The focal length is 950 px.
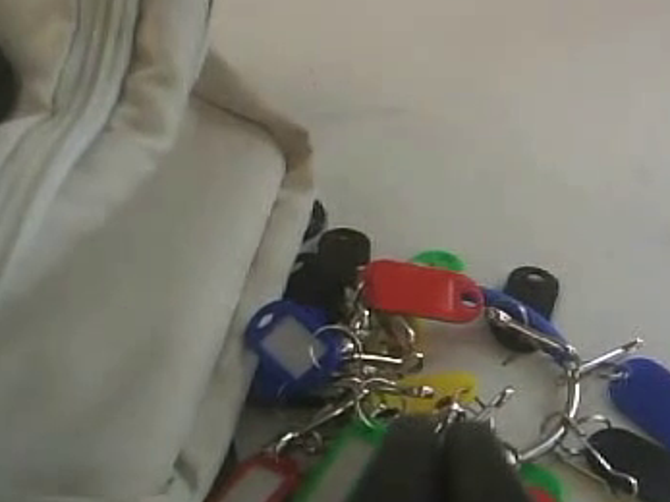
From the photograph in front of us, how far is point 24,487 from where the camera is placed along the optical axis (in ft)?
0.813

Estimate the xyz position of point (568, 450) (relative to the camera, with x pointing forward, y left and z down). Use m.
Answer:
(0.313, -0.078, 0.067)

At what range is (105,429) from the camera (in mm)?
274

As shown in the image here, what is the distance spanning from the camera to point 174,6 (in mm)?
271

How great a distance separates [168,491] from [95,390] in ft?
0.128

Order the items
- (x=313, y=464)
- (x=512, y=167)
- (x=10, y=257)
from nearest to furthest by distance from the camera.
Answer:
1. (x=10, y=257)
2. (x=313, y=464)
3. (x=512, y=167)

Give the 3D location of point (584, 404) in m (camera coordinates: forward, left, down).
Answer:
(0.331, -0.088, 0.055)

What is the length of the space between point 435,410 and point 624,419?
66 millimetres

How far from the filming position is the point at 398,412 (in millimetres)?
322

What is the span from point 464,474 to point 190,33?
203 millimetres

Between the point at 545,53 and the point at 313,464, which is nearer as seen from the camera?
the point at 313,464

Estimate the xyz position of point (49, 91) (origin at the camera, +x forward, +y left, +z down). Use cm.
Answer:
(25.6, 7.3, -4.1)

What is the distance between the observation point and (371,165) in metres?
0.461

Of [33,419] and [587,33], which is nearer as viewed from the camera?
[33,419]

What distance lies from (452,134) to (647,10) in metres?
0.190

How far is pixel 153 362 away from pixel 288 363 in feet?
0.158

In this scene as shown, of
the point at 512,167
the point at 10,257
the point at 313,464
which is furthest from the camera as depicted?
the point at 512,167

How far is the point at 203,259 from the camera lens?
1.165 ft

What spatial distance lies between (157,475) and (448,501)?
20.4cm

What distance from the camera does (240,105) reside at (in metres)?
0.430

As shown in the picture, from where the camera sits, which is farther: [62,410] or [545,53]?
[545,53]

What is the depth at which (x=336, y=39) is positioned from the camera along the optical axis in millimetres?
570

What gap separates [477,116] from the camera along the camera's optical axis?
489mm
